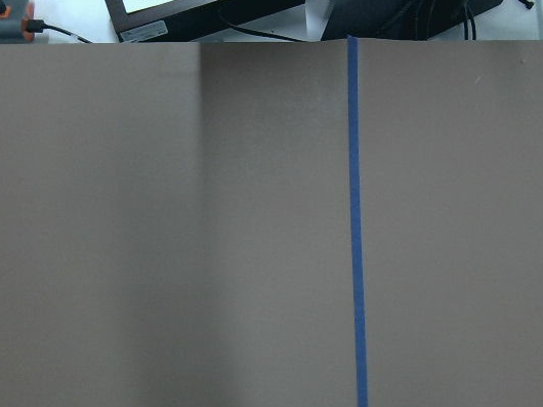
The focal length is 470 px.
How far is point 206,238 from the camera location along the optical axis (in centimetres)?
45.9

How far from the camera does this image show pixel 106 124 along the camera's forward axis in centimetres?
47.1

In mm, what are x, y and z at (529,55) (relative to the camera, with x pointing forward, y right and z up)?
(485, 270, 155)

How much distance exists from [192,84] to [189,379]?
285 mm

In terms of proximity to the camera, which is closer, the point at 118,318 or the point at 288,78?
the point at 118,318

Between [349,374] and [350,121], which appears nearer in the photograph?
[349,374]

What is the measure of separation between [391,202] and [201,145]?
0.197m

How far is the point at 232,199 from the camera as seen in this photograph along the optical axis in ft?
1.521

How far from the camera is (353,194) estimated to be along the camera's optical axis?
465mm

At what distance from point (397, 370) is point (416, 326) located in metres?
0.045

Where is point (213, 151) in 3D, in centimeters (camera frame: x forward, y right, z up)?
(46.9, -5.7, 5.2)

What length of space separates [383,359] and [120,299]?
25.4 centimetres

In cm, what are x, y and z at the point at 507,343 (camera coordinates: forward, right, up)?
(45.0, 22.7, -13.5)

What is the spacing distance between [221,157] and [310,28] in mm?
236

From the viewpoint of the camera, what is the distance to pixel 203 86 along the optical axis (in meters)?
0.477

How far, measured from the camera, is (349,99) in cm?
47.7

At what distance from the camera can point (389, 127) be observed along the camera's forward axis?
1.555 ft

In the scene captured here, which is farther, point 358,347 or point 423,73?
point 423,73

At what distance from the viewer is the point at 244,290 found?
1.486 feet

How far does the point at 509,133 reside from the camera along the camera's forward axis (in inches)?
18.70

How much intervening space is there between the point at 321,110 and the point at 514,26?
1.044 feet
